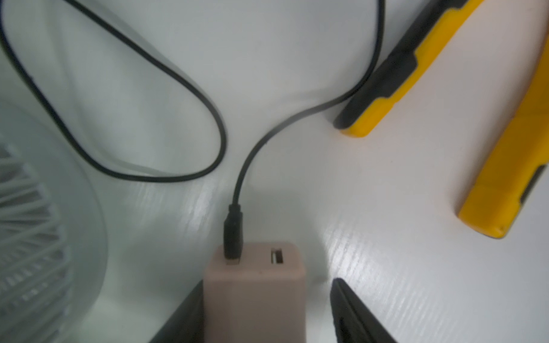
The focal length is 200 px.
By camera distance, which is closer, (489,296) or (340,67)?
(340,67)

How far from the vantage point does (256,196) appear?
0.094 m

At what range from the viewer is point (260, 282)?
0.073 meters

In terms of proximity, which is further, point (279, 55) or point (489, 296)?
point (489, 296)

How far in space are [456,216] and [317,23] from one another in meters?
0.104

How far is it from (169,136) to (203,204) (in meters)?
0.032

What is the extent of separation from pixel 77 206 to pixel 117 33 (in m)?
0.068

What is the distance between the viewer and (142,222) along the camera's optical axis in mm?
93

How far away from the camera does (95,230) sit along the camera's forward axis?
0.088 metres

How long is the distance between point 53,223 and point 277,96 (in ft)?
0.322

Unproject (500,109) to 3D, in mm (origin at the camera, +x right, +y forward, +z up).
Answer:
(98, 89, 25)

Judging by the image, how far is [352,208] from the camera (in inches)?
3.78

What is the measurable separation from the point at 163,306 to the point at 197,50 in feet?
0.377

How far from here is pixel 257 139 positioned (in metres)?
0.089

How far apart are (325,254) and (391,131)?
0.061 metres

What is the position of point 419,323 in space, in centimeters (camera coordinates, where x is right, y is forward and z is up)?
(7.6, 10.7, -7.5)

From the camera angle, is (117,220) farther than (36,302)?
Yes

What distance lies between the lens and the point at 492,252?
101 millimetres

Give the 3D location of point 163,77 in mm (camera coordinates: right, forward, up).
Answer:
(-46, 83, 36)

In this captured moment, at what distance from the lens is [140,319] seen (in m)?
0.101

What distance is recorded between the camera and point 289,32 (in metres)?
0.082
